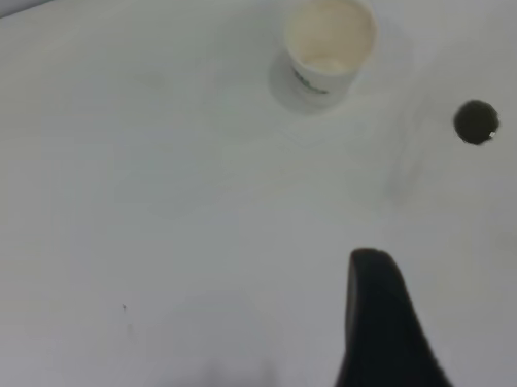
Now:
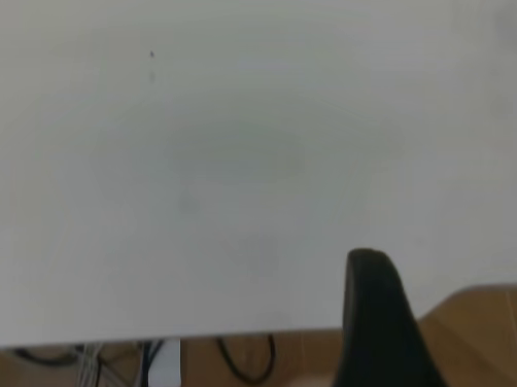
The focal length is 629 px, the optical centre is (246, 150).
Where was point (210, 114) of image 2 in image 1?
[189, 345]
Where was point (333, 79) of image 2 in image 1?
[277, 282]
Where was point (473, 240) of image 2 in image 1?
out of view
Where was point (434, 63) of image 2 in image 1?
[350, 243]
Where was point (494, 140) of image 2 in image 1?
[415, 298]
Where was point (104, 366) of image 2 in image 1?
out of view
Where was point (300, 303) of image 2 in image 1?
out of view
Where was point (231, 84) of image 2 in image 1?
[197, 313]
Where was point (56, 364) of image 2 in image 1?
out of view
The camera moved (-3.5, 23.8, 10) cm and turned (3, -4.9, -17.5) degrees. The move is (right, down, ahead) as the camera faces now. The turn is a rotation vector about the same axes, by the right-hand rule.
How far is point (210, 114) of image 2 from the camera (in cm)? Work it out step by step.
Match in image 1: (189, 345)
Lens distortion: small
With the camera's turn undone = (189, 345) rotated by (-3, 4.9, 17.5) degrees = (180, 361)
Disparity in y = 361 − 114 = 247 px
Pixels from centre = 361 − 150 = 211 px
Depth = (focal length × move down − pixels from centre × move ahead) ÷ disparity = (629 × 23.8 − 211 × 10) ÷ 247 = (14970.2 − 2110) ÷ 247 = 12860.2 ÷ 247 = 52.1 cm
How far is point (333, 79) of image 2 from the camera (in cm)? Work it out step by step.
Match in image 1: (277, 282)
Lens distortion: small
With the camera's turn undone = (277, 282) rotated by (-3, 4.9, 17.5) degrees = (284, 329)
Disparity in y = 329 − 79 = 250 px
Pixels from centre = 329 − 150 = 179 px
Depth = (focal length × move down − pixels from centre × move ahead) ÷ disparity = (629 × 23.8 − 179 × 10) ÷ 250 = (14970.2 − 1790) ÷ 250 = 13180.2 ÷ 250 = 52.7 cm
